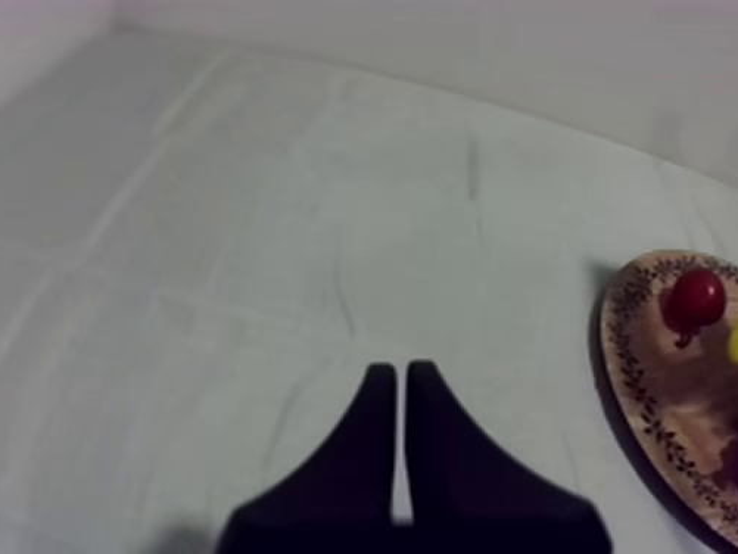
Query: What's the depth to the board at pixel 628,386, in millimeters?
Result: 346 millimeters
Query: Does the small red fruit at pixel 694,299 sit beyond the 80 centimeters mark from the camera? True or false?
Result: false
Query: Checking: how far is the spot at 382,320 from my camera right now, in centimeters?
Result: 37.4 centimeters
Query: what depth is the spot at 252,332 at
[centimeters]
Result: 34.6 centimeters
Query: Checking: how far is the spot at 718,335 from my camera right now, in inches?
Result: 15.8 inches
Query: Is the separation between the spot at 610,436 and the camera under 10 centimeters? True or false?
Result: false
